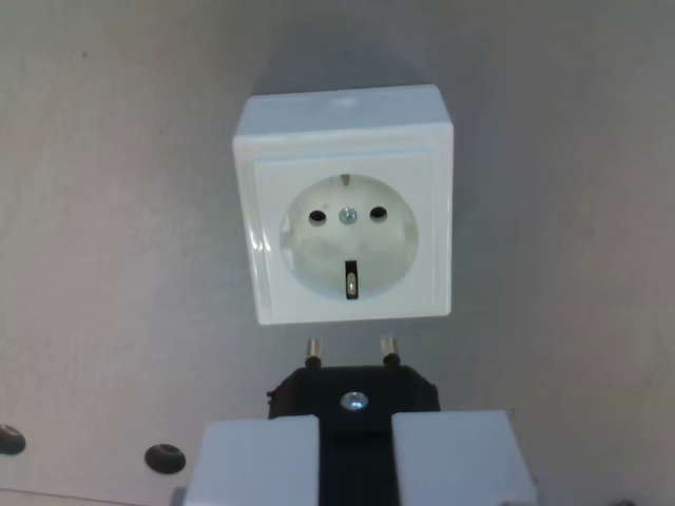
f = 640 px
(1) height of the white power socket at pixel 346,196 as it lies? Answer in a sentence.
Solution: As it sits, the white power socket at pixel 346,196 is 5.2cm tall.
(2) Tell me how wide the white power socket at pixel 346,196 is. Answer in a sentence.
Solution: Width-wise, the white power socket at pixel 346,196 comes in at 6.0cm.
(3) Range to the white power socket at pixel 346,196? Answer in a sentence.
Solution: Seen from the camera, the white power socket at pixel 346,196 lies at a depth of 19.6cm.
